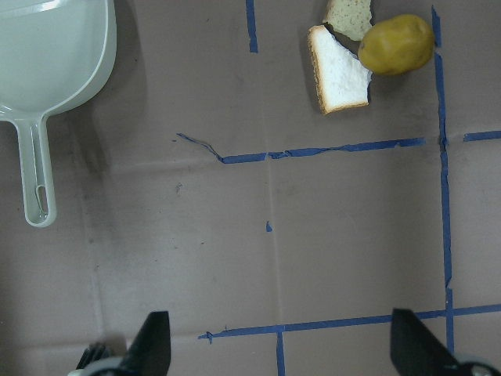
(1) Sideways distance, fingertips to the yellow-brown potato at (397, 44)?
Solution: 15.2 centimeters right
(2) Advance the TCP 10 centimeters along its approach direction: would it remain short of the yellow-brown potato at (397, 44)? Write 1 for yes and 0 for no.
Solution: 1
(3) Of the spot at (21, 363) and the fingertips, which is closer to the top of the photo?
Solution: the fingertips
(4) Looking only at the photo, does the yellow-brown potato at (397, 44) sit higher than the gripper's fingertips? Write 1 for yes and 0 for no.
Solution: 1
